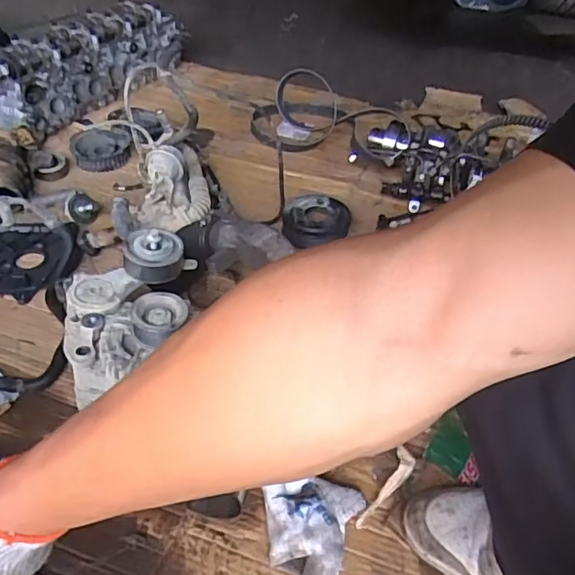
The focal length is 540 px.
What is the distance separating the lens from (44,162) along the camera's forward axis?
0.994 m

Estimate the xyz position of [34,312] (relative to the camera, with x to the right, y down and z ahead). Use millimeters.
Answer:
(-360, 35, 790)

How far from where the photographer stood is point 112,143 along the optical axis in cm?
107.9

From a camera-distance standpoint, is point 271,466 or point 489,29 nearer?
point 271,466

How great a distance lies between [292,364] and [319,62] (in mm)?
1612

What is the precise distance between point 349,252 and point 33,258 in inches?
30.35

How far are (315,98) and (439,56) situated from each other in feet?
1.198

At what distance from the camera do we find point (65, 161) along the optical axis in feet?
3.391

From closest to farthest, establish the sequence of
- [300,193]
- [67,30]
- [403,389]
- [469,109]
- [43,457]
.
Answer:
[403,389] → [43,457] → [300,193] → [67,30] → [469,109]

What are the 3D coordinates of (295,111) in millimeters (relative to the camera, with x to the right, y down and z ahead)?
(18, -402, 1237)

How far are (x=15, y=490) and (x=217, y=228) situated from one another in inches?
20.41

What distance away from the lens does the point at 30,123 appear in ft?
3.443

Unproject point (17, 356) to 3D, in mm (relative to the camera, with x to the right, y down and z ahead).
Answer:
(-358, 91, 737)

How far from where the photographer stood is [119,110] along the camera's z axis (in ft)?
4.007

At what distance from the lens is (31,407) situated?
676mm

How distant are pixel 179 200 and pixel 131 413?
663 mm

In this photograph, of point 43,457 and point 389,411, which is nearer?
point 389,411

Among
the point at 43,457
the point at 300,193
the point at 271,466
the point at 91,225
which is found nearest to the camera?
the point at 271,466

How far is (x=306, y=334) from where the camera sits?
0.701ft

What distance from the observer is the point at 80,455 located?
0.840 ft

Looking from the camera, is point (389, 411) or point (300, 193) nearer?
point (389, 411)

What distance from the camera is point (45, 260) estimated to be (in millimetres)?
862

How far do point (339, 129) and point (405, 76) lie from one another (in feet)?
1.011
